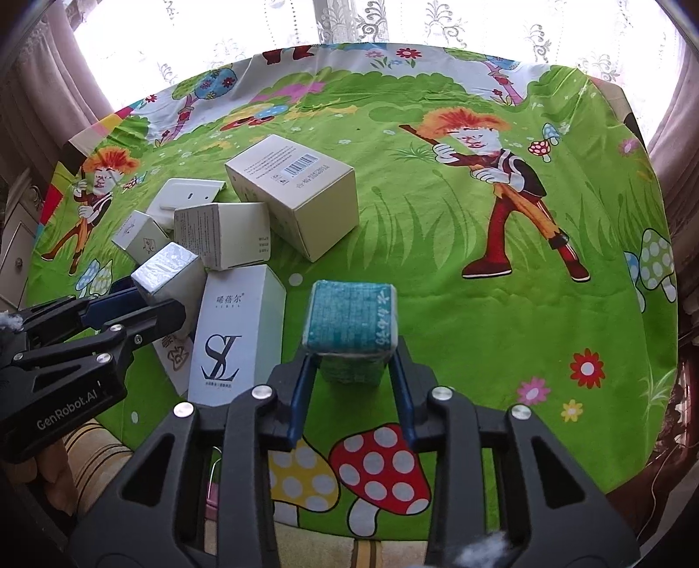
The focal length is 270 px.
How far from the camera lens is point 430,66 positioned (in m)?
0.339

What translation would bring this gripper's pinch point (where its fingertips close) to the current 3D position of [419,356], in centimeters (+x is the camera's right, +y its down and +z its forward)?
(3.6, 1.3, 1.6)

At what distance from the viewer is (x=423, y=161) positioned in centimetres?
23.6

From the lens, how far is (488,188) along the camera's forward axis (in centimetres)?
21.0

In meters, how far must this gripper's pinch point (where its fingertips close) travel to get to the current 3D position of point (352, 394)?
0.034

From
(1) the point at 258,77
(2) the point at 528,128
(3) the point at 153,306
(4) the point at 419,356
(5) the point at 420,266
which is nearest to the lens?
(3) the point at 153,306

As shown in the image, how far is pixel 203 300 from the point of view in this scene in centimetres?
13.9

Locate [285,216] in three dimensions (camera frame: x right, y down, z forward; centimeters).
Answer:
(-4.1, -3.3, 15.5)

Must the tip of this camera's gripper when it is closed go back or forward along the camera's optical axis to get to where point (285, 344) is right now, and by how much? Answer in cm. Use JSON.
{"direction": "forward", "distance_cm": 2.8}

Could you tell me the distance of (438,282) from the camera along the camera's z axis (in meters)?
0.168

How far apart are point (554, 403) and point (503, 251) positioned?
0.372 feet

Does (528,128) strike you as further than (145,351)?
Yes

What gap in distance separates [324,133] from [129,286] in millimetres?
256

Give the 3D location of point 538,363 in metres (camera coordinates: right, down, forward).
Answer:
(0.115, 0.058, 0.131)

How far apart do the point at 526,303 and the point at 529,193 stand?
119 mm

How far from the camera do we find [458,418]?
0.064 meters

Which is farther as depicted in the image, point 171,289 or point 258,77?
point 258,77

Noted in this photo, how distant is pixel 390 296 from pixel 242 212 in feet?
0.340

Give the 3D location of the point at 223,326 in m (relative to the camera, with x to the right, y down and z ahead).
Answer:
(-0.070, 0.029, 0.129)

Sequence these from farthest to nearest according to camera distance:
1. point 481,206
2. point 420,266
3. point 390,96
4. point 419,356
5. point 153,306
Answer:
point 390,96 > point 481,206 > point 420,266 > point 419,356 > point 153,306

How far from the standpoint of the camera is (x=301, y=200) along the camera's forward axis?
14.5 centimetres

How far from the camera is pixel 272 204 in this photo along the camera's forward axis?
158mm

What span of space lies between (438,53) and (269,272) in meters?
0.481

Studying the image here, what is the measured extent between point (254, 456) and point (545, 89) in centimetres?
46.0

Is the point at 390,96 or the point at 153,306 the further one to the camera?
the point at 390,96

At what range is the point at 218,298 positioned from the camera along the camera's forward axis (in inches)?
5.44

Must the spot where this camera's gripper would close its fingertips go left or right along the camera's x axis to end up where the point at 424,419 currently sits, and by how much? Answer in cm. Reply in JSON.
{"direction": "right", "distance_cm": 2.0}
